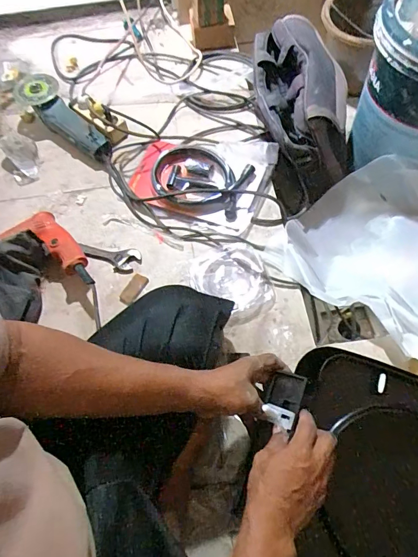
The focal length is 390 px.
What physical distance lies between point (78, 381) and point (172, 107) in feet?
2.618

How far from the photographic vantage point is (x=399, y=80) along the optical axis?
2.378ft

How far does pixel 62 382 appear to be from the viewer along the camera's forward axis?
43.5 cm

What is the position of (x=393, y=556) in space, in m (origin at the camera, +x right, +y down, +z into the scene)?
(0.245, 0.370, 0.516)

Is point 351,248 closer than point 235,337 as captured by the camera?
No

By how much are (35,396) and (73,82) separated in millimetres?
941

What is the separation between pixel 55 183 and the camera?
2.950 ft

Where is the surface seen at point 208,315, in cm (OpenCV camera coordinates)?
(0.0, 5.7, 59.0)

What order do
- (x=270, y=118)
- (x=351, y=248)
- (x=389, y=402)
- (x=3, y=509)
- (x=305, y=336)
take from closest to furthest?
(x=3, y=509) < (x=389, y=402) < (x=305, y=336) < (x=270, y=118) < (x=351, y=248)

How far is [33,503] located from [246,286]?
0.488 meters

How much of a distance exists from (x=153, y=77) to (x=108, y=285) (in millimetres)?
611

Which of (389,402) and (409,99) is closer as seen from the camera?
(389,402)

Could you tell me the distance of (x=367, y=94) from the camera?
2.775 feet

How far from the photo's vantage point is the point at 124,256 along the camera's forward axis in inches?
31.00

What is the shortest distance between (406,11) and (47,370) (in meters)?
0.871

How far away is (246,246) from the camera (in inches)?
30.66

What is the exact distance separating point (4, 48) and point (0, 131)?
40.4cm

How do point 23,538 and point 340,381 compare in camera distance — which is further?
point 340,381

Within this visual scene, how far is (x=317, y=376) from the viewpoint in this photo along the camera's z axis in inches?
22.62

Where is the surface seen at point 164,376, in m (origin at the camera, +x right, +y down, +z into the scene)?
(-0.055, 0.123, 0.482)

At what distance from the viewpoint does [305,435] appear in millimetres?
499

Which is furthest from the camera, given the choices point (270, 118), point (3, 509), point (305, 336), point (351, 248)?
point (351, 248)

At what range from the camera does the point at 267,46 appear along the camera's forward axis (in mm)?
887
